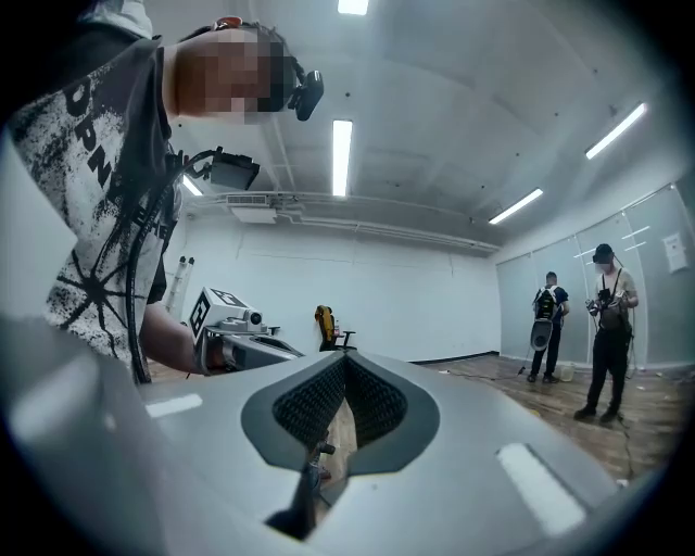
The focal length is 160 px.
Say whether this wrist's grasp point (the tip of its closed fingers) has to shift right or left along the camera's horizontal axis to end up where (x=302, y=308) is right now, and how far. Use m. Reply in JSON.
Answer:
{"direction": "left", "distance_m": 0.913}

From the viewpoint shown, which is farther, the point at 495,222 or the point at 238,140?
the point at 495,222

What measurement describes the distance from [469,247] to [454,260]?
0.50 meters

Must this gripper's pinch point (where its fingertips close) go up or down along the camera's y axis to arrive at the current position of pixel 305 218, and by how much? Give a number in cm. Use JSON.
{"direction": "up", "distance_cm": 108.9}

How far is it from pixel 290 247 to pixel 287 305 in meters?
1.28

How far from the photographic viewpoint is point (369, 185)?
3.27 m

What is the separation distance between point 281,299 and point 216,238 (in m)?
2.36

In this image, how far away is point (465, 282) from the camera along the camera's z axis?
3631 millimetres

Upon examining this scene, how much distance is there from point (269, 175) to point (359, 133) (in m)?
1.75

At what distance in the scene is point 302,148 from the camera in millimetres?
2301

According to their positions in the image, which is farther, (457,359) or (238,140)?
(457,359)

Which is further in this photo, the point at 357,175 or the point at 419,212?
the point at 419,212

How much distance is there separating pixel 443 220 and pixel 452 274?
135.8 centimetres

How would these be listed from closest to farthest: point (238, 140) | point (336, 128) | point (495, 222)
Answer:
point (336, 128) → point (238, 140) → point (495, 222)

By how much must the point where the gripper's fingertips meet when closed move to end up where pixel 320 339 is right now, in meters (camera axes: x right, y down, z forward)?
(-0.529, 1.294, 3.028)

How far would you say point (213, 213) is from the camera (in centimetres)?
349.0

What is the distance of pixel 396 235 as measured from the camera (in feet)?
11.07

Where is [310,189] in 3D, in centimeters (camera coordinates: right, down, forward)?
(-80.2, -177.4, 324.5)

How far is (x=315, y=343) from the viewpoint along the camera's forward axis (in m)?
3.11

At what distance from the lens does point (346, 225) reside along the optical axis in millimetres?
3178

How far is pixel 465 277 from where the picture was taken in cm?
366.7

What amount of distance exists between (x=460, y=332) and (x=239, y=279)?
5.28 m

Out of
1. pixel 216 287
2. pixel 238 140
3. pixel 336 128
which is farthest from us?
pixel 216 287

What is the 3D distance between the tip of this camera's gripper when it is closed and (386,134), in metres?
3.09

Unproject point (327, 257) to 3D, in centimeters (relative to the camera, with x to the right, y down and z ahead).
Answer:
(-43.7, -31.5, 352.0)

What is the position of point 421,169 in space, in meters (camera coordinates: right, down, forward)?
(1.444, -1.994, 2.727)

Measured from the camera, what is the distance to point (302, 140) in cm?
216.3
